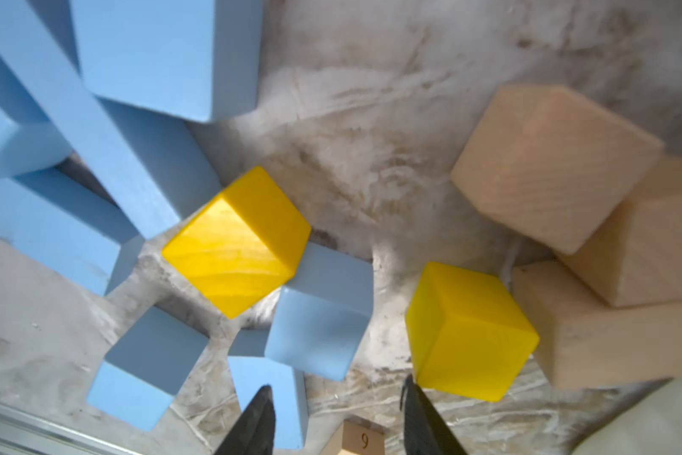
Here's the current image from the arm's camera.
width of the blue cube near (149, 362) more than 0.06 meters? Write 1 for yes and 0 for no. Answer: 0
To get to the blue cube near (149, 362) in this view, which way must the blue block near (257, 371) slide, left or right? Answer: left
